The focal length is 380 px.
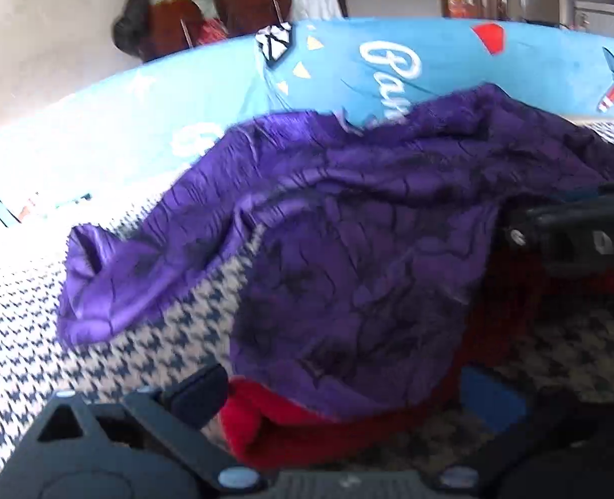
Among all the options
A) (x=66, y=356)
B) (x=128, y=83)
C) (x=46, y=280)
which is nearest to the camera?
(x=66, y=356)

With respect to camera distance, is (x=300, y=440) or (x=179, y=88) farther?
(x=179, y=88)

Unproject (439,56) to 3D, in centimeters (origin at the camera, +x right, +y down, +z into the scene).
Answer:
(18.6, -28.9, 47.3)

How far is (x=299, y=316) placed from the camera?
0.753 feet

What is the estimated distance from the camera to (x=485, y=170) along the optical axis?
291 mm

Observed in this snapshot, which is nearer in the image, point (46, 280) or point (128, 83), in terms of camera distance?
point (46, 280)

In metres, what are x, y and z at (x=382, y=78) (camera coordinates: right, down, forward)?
(0.100, -0.243, 0.482)

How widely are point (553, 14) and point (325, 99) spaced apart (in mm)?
2273

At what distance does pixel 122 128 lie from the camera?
0.487 metres

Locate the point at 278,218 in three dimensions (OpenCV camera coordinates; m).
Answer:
(-0.025, -0.027, 0.325)

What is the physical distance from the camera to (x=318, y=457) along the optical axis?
15.9 cm

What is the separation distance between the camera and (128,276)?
0.881ft

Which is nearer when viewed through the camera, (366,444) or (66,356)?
(366,444)

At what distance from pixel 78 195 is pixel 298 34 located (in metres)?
0.408

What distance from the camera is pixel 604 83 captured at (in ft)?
1.555

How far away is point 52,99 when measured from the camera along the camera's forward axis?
3.654 ft

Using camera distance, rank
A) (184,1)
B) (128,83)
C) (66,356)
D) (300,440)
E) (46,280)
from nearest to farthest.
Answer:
(300,440), (66,356), (46,280), (128,83), (184,1)

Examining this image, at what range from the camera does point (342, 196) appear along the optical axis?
30.8 cm

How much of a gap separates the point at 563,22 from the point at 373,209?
2.353 metres

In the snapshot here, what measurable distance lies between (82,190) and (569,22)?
251.6 centimetres

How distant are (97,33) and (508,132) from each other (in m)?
1.772

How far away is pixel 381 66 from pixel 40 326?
0.529 metres

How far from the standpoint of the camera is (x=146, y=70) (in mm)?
471
